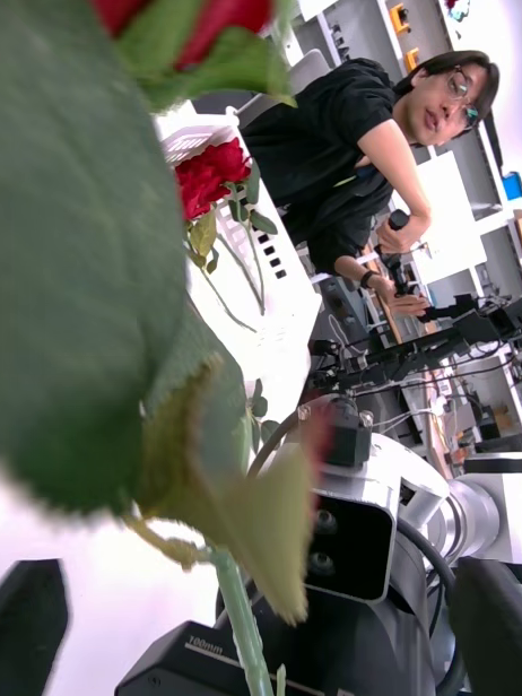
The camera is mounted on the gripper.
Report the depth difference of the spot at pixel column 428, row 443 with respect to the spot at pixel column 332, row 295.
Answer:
-1.93 meters
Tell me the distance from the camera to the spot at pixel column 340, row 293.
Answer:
4.54 meters
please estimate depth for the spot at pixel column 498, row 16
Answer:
4.04 meters
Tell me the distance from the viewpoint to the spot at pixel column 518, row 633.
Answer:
0.08 meters
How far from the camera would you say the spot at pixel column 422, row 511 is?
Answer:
0.26 meters
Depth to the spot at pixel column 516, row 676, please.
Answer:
0.08 meters
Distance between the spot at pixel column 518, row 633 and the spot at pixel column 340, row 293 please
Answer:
4.57 meters
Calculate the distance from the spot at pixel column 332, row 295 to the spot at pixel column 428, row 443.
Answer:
2.24 meters
